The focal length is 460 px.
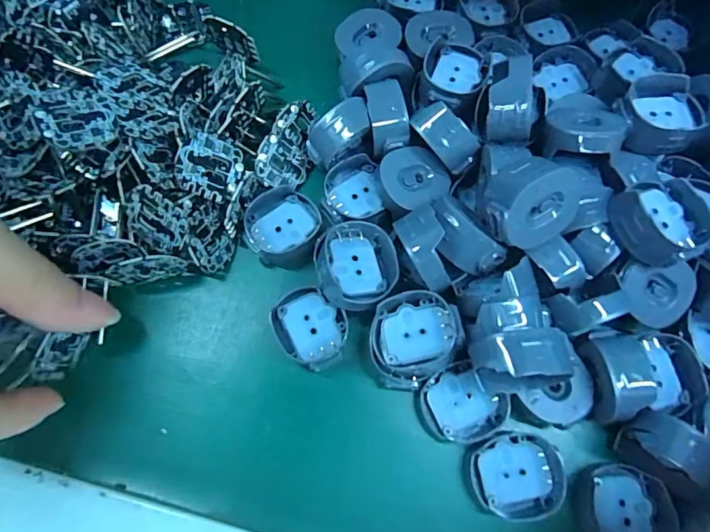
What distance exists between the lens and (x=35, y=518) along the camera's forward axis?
0.145m

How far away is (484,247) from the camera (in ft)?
0.481

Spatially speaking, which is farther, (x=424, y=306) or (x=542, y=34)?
(x=542, y=34)

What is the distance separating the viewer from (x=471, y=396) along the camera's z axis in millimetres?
153

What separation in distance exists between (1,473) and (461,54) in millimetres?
219

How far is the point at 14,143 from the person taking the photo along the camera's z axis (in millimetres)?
153

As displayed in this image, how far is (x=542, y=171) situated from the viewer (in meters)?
0.138

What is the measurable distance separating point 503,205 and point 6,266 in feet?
0.454

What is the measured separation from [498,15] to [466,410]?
17.0cm

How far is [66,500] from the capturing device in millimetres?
147

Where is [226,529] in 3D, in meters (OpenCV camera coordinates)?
(-0.042, 0.086, 0.148)

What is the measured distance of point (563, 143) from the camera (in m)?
0.153

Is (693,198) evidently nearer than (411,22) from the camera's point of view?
Yes

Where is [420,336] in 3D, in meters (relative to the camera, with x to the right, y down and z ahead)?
(0.021, 0.023, 0.148)

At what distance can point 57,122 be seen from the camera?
0.467 feet

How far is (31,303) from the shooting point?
0.411ft

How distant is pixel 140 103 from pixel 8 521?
143 millimetres

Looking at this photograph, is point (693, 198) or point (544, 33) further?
point (544, 33)

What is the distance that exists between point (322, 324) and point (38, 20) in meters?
0.165

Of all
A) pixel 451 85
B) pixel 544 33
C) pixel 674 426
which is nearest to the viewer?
pixel 674 426

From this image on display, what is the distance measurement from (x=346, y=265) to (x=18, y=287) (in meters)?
0.093

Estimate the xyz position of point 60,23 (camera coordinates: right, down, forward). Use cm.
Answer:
(-11.8, -9.7, 18.3)

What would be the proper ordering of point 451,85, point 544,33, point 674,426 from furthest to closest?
1. point 544,33
2. point 451,85
3. point 674,426
